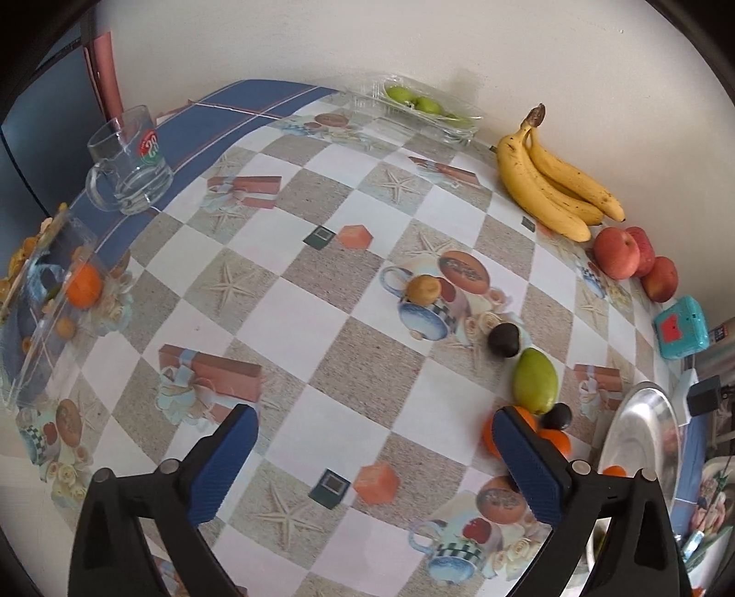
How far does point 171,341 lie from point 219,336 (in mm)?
46

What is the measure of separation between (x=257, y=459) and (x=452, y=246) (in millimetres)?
247

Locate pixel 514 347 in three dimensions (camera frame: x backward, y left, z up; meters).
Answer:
(-0.206, -0.114, -0.020)

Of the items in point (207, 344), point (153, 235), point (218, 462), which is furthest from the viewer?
point (153, 235)

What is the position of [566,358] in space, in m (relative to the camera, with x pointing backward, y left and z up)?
(-0.230, -0.191, -0.035)

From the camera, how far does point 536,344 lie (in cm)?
23.2

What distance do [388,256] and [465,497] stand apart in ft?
0.684

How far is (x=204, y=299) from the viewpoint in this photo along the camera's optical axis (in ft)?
0.674

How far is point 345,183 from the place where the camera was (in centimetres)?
27.2

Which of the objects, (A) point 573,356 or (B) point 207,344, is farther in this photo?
(A) point 573,356

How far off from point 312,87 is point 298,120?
0.165 m

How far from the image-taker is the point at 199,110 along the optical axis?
13.22 inches

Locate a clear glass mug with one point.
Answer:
[129, 166]

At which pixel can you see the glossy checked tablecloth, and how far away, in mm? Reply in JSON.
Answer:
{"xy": [294, 331], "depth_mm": 207}

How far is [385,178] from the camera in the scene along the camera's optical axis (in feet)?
0.922

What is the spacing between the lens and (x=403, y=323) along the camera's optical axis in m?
0.222

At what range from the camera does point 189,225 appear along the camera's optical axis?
0.761ft

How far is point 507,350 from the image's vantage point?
20.8 cm
